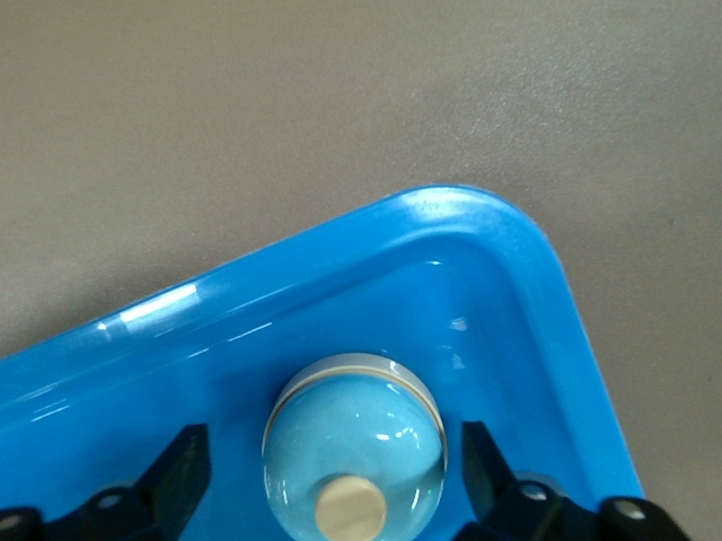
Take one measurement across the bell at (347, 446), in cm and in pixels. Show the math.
Real span ≈ 5.8 cm
Opposite edges: (262, 446), (446, 446)
Span in the image = 446 − 262 = 184 px
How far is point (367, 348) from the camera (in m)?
0.16
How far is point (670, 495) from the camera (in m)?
0.17
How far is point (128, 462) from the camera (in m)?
0.16
